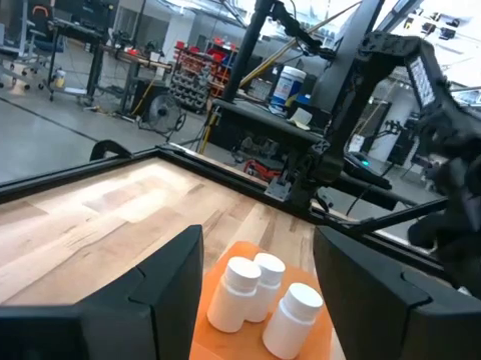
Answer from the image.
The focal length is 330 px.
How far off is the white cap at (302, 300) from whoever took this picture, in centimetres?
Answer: 31.1 cm
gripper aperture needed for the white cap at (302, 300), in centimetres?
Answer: 3.4 cm
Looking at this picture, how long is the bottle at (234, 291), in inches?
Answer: 3.1 in
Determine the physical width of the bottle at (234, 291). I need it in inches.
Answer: 1.5 in
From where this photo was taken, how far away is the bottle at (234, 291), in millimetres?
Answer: 323 mm
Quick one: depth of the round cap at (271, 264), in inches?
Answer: 14.0 in
